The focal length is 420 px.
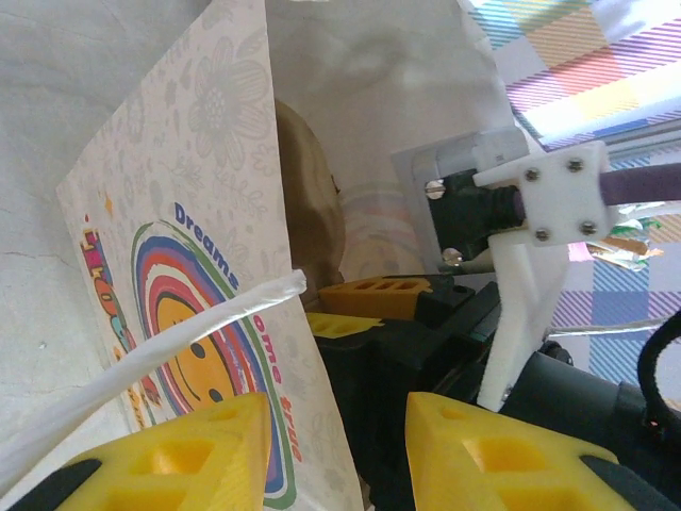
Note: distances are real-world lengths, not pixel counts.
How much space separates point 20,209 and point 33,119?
0.06 meters

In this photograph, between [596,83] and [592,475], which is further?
[596,83]

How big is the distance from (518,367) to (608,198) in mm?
59

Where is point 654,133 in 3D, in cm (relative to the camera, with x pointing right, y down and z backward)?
(59.3, -22.8, -76.5)

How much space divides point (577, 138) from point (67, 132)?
89.9cm

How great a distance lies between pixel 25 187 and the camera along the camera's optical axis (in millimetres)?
278

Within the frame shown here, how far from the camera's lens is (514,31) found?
0.63 metres

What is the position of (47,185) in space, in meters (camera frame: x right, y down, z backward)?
(-0.199, -0.049, -0.286)

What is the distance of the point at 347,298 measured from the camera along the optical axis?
7.75 inches

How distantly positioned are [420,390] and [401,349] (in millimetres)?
13

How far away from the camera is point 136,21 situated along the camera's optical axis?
332 mm

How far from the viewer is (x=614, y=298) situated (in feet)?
2.49

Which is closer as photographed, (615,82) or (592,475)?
(592,475)

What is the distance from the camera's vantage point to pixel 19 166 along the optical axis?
27.7cm

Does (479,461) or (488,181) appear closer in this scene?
(479,461)

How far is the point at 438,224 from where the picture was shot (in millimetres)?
115

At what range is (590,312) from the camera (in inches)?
30.70
